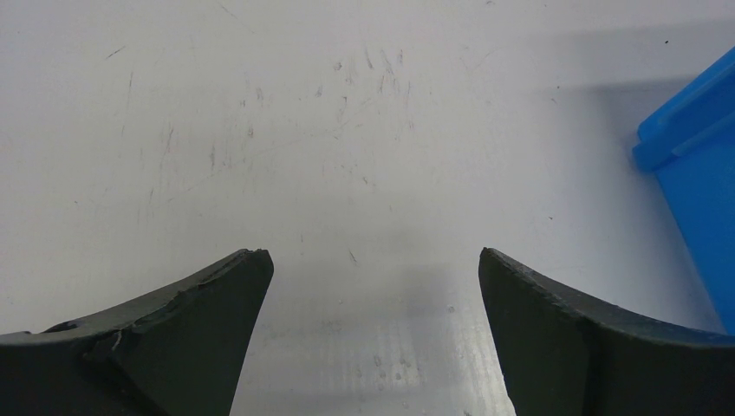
Operator: Find the bin and give the pixel. Not visible? Then just say "skip".
Robot: (689, 173)
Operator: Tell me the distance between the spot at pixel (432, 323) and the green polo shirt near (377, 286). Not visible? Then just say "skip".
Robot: skip
